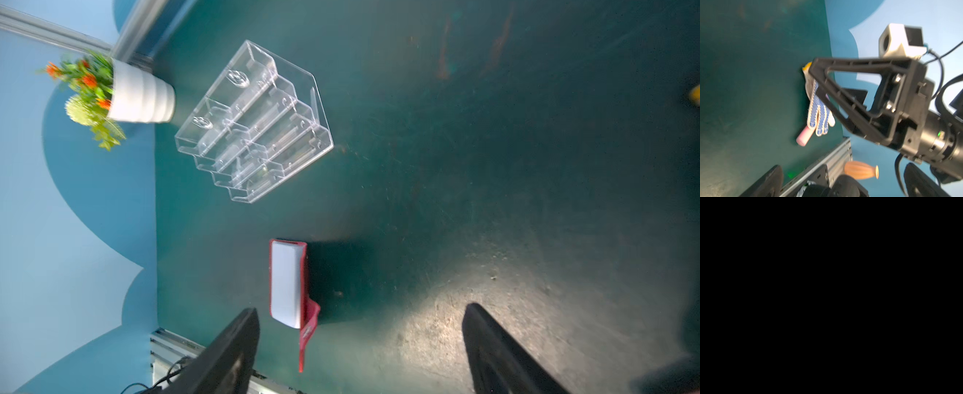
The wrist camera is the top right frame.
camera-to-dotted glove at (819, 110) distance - 328 mm
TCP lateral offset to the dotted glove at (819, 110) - Left: 64 mm
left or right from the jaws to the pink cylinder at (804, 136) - Left
